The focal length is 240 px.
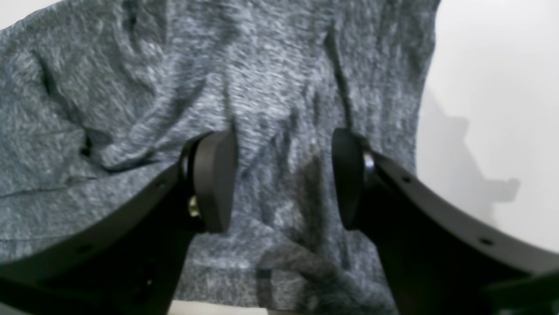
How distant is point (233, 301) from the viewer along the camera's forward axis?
143 millimetres

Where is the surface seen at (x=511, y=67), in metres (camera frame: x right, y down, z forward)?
(0.119, -0.047, 0.122)

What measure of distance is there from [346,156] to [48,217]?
0.566 ft

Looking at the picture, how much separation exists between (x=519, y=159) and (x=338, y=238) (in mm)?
110

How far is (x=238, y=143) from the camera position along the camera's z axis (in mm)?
121

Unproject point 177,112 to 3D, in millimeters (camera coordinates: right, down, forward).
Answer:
(-53, -23, 122)

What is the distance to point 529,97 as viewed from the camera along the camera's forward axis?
4.87 inches

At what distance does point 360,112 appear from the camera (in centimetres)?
11.5

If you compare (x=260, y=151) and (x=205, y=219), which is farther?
(x=260, y=151)

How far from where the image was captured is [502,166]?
0.132 meters

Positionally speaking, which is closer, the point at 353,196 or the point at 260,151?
the point at 353,196

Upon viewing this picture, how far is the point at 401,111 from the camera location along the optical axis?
116 millimetres

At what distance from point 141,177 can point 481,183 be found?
0.627 feet

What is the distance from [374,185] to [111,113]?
13.4cm

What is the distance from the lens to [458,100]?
127 millimetres

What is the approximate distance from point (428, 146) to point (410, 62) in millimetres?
50

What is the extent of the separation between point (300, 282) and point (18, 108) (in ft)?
0.606

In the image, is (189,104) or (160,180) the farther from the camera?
(189,104)

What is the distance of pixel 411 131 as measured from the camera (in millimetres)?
120

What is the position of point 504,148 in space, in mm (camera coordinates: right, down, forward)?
(123, -5, 130)

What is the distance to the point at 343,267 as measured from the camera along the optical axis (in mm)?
131
